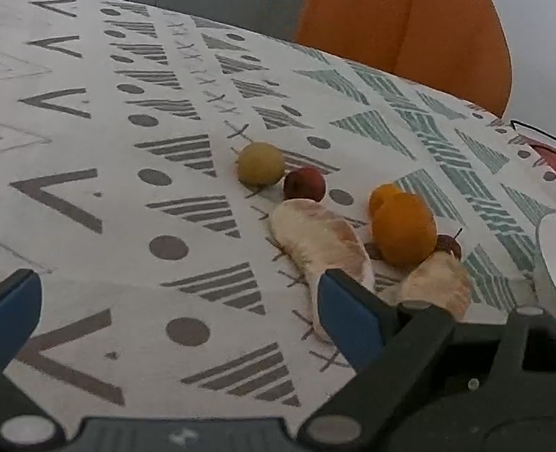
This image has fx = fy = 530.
the spot at pixel (3, 406) range from camera: 6 centimetres
nearest to cam (the spot at pixel (383, 121)|the spot at pixel (424, 66)): The spot at pixel (383, 121)
the spot at pixel (544, 320) distance from lens: 10 centimetres
measured distance the spot at pixel (383, 121) to the spot at pixel (424, 66): 50 centimetres
depth to the spot at pixel (390, 247): 29 centimetres
the spot at pixel (448, 288) distance from viewpoint: 26 centimetres
the spot at pixel (415, 43) camera depth: 88 centimetres
Euclidean distance the spot at pixel (3, 406) to the spot at pixel (415, 43): 93 centimetres
